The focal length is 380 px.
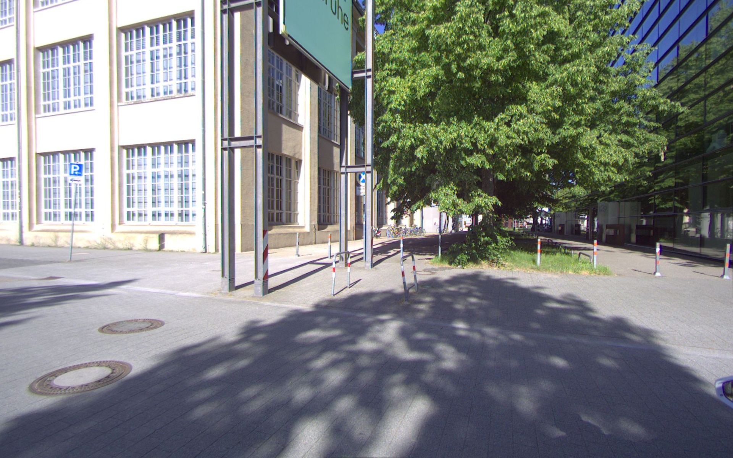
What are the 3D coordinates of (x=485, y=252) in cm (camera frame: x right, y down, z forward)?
(365, 63, 1184)

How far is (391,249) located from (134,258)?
10.3m

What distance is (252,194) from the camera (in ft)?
25.2

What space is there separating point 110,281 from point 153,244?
8583 millimetres

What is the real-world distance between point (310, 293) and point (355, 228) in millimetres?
22016

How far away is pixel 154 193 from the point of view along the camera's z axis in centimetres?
1728

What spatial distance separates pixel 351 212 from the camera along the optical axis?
2776cm

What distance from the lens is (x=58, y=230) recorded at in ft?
61.0

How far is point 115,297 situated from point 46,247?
44.8 ft

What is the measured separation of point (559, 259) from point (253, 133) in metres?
11.0

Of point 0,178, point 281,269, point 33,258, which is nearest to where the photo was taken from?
point 281,269

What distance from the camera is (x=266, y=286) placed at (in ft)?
27.4

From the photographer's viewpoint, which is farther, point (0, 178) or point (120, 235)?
point (0, 178)

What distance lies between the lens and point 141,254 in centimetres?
1386

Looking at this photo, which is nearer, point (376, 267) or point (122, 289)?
point (122, 289)

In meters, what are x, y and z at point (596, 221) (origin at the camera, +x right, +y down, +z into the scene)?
(15.88, -0.72, 26.21)

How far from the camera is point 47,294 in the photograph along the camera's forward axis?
270 inches

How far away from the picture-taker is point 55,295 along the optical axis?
680 centimetres

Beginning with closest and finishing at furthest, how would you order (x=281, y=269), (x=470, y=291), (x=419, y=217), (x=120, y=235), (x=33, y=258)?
(x=470, y=291) → (x=281, y=269) → (x=33, y=258) → (x=120, y=235) → (x=419, y=217)

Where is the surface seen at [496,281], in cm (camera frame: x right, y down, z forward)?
(314, 117, 928)

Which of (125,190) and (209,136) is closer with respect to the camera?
(209,136)

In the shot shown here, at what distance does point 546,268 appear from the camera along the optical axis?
36.9 feet

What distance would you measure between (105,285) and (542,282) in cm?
1000
